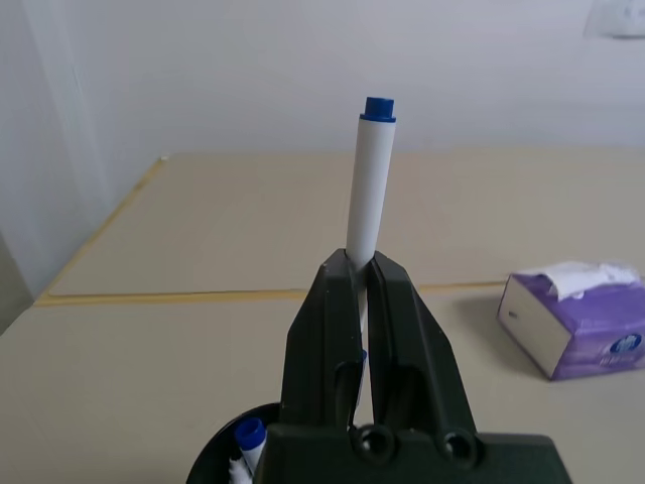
Tell which is farther away: the spot at pixel (x=7, y=177) or the blue cap seen at (x=379, y=109). spot at pixel (x=7, y=177)
Find the distance between the spot at pixel (x=7, y=177) and the spot at pixel (x=632, y=277). I need it in inches. Number only. 45.3
Which of these two is further from the camera: the spot at pixel (x=632, y=277), the spot at pixel (x=65, y=58)? spot at pixel (x=65, y=58)
I want to know how far the spot at pixel (x=592, y=151) is from the camera. I need it in inches. Number only. 37.3
What's the as-the-crow-flies distance from the spot at pixel (x=32, y=217) to the blue cap seen at (x=379, y=109)? I need it in inches. Number only. 44.6
What distance separates the spot at pixel (x=435, y=41) from the camera? I need it in inches. Number only. 36.3
What's the depth to the spot at pixel (x=32, y=217)? I need it in inches. Number only. 38.3
How far is the spot at pixel (x=162, y=191) from me, looking through this camera? I need it in inches. Number only. 27.9
